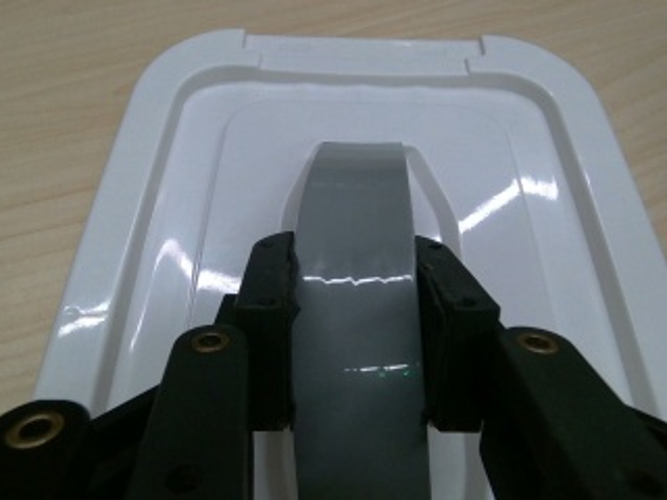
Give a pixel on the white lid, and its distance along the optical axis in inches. (171,209), 6.3 inches
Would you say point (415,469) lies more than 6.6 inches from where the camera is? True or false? False
